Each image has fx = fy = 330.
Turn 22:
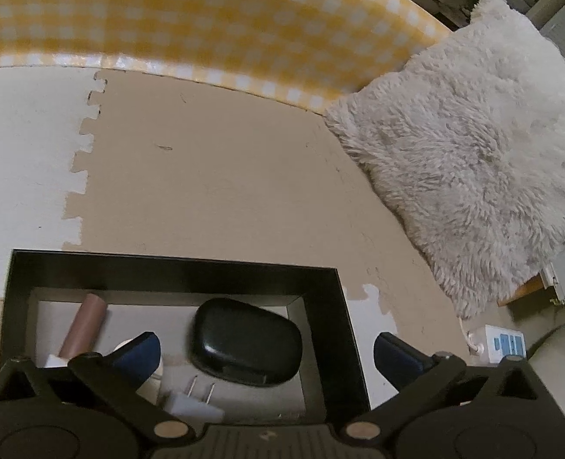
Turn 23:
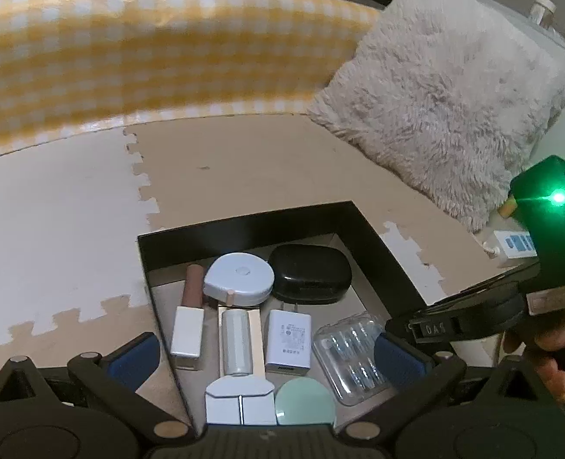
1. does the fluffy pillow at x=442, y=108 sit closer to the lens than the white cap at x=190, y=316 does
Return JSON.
{"answer": false}
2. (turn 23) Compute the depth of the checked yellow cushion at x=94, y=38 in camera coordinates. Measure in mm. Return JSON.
{"answer_mm": 288}
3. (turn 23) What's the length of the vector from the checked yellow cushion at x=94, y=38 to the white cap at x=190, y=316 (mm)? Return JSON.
{"answer_mm": 339}
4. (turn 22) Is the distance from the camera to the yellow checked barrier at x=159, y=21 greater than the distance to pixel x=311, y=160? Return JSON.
{"answer": false}
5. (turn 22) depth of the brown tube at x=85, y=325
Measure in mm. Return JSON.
{"answer_mm": 159}
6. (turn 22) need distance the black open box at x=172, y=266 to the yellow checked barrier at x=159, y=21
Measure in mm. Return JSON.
{"answer_mm": 287}
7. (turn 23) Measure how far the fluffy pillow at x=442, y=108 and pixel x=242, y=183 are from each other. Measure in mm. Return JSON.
{"answer_mm": 313}
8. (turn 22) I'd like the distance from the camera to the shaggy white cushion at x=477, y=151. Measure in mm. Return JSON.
{"answer_mm": 325}
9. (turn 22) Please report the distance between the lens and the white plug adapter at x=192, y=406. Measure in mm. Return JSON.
{"answer_mm": 163}
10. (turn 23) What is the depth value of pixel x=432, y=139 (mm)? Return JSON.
{"answer_mm": 435}
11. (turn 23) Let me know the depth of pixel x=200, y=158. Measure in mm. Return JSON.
{"answer_mm": 412}
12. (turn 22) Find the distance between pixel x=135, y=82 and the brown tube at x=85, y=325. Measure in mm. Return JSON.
{"answer_mm": 290}
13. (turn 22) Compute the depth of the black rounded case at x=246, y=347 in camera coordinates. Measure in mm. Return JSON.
{"answer_mm": 194}
